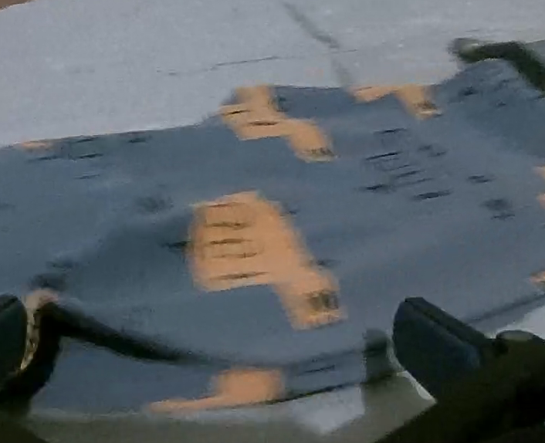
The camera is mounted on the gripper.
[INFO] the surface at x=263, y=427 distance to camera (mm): 173
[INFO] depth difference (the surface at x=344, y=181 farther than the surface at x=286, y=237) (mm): 42
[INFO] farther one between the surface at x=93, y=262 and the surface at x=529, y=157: surface at x=529, y=157
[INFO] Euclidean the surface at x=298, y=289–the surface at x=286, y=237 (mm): 31
